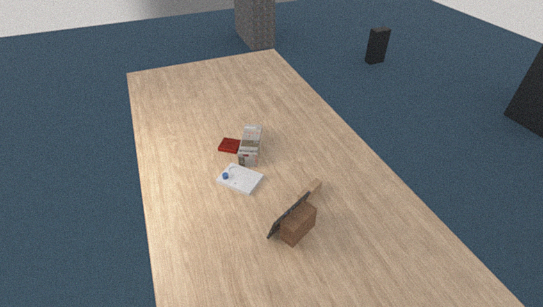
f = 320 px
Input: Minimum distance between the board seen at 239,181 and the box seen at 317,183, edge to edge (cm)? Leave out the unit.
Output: 14.8
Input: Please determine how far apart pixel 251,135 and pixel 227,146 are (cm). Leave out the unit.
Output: 10.4
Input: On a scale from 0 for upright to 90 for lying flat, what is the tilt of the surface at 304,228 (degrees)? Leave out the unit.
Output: 0
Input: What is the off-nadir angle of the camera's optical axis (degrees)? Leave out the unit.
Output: 49
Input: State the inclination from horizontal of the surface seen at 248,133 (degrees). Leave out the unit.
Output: 0
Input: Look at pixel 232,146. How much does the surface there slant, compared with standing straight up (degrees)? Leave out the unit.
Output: 86
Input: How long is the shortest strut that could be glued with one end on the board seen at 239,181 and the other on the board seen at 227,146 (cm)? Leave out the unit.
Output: 6.1
